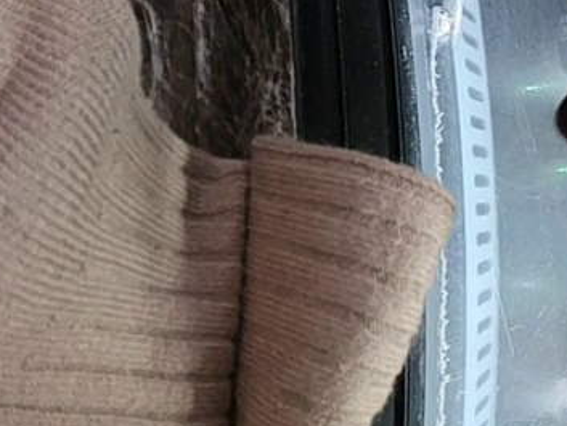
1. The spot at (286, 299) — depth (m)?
0.081 m
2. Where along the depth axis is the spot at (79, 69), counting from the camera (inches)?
2.6 in
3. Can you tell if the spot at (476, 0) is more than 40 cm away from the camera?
no
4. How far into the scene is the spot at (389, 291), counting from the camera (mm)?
77 mm
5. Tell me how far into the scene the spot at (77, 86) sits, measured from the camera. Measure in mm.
66 mm
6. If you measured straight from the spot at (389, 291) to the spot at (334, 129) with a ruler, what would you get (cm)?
5.9 cm
